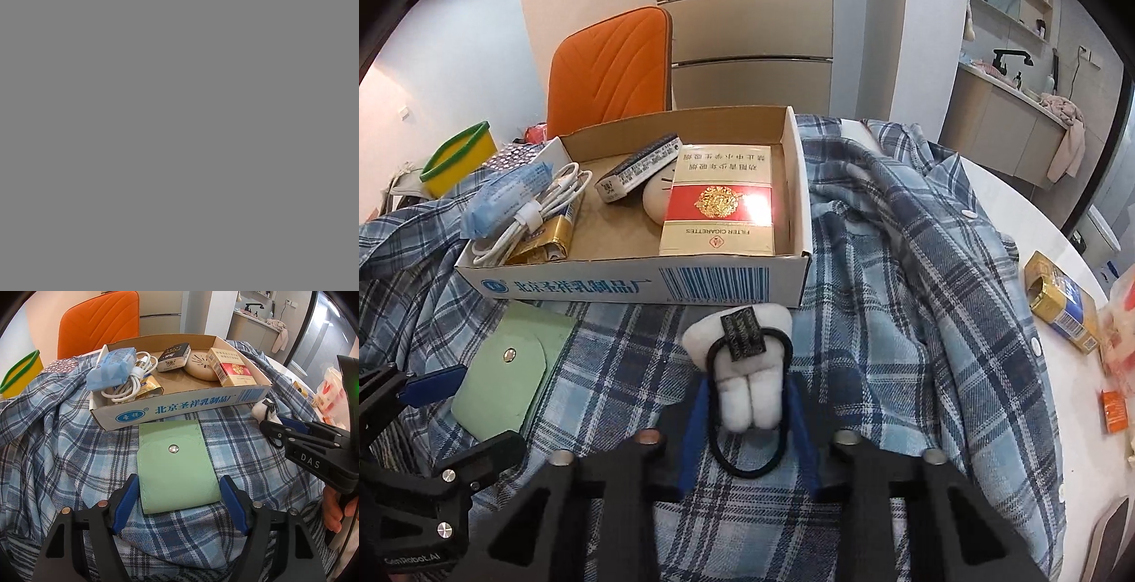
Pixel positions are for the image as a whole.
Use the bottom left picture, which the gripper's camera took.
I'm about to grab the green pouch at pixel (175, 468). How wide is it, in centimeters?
7.1 centimeters
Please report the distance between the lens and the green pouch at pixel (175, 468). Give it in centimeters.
12.4 centimeters
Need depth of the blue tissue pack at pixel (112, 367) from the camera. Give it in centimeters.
10.3 centimeters
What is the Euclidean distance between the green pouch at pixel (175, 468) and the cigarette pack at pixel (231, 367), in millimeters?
160 millimeters
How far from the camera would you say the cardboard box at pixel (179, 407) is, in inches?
5.9 inches
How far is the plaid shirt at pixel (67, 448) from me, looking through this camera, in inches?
4.5 inches
